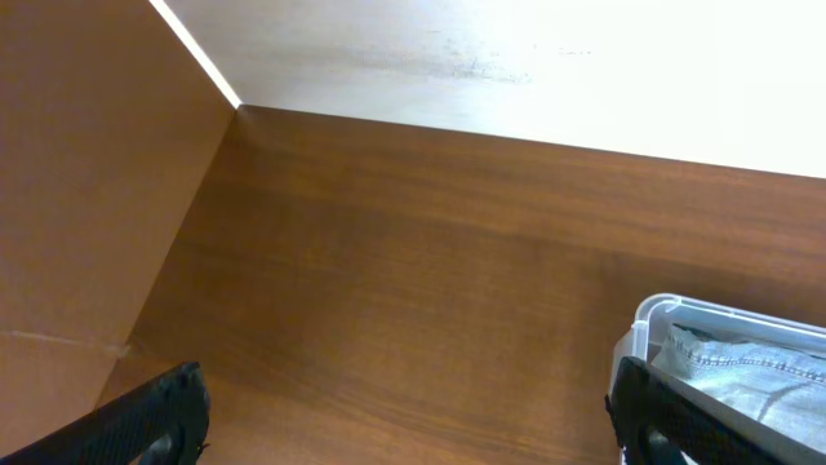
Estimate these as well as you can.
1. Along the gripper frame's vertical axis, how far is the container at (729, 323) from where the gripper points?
down: 6.5 in
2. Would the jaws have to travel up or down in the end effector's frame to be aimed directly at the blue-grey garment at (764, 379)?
down
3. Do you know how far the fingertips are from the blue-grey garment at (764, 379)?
17.1 in
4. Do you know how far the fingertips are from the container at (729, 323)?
15.8 in
